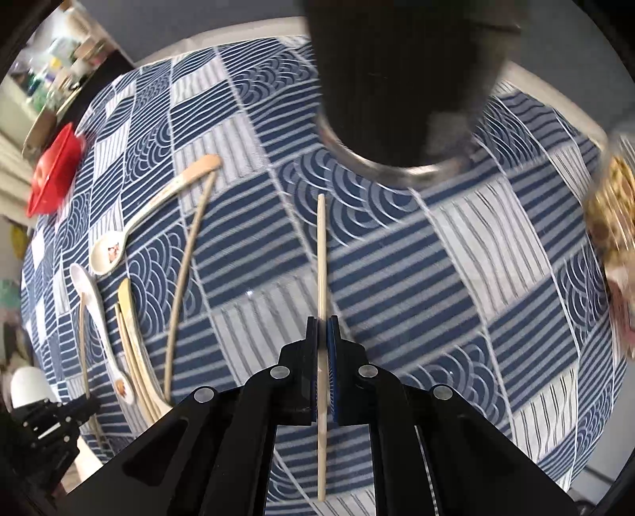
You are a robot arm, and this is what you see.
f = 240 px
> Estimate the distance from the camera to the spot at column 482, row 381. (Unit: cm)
9.8 centimeters
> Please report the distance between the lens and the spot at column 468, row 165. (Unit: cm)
12.1 centimeters
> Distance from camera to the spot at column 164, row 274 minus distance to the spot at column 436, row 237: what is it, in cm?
2.6 centimeters
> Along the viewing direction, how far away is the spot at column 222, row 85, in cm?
17.7 centimeters
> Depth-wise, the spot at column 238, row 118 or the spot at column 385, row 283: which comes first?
the spot at column 385, row 283
